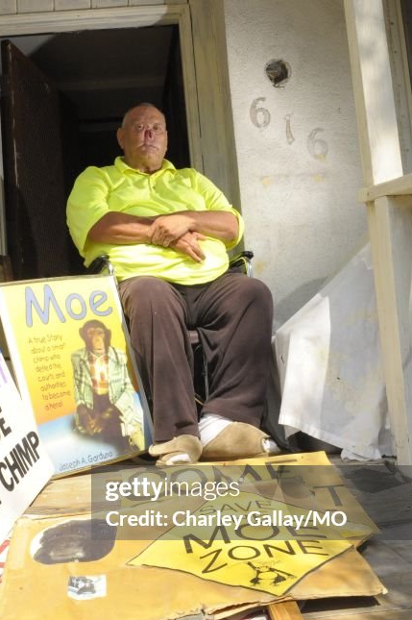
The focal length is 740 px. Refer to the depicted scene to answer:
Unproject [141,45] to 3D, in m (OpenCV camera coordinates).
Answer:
(-0.45, -1.83, 5.21)

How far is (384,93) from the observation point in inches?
91.5

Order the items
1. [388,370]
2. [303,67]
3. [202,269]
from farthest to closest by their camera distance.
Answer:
[303,67] > [202,269] > [388,370]

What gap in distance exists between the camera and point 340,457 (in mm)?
2555

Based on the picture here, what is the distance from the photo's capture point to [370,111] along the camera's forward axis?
231 centimetres

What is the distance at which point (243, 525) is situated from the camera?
1762mm

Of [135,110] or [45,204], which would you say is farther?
[45,204]

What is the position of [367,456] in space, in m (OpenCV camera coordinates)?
(0.53, 0.48, 2.45)

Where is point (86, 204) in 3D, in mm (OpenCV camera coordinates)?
(-465, -411, 2895)

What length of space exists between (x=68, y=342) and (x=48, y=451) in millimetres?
394

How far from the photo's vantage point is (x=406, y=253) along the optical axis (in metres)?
2.22

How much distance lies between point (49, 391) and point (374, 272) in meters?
1.12

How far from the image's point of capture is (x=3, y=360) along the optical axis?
219 centimetres

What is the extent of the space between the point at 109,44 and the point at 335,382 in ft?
11.3

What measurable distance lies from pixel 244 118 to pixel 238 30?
432 millimetres

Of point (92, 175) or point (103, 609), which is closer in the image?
point (103, 609)

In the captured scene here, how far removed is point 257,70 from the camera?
3.59 metres

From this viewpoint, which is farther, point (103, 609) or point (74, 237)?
point (74, 237)

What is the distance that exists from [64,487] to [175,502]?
43 cm

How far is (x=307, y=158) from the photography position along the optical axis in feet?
11.7

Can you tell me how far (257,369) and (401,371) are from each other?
59 centimetres

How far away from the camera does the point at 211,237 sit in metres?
2.94

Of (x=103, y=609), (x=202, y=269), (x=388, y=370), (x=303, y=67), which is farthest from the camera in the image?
(x=303, y=67)
